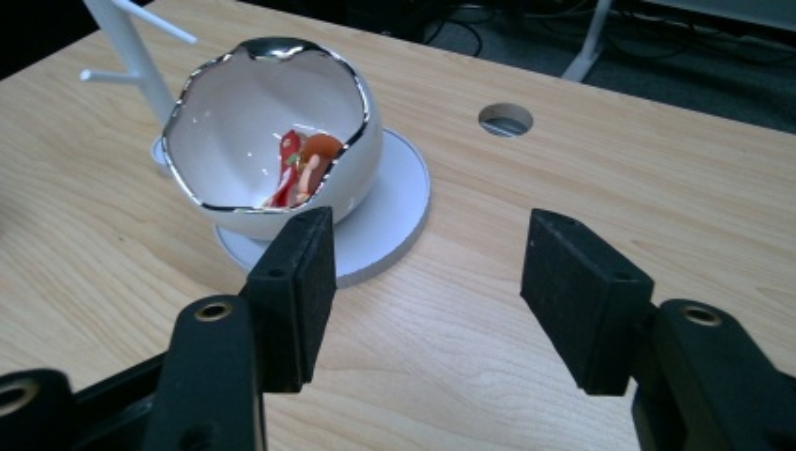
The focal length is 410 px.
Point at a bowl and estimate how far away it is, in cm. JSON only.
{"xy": [273, 138], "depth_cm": 32.0}
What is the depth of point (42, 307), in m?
0.28
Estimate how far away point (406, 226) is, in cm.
29.0
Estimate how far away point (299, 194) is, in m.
0.27
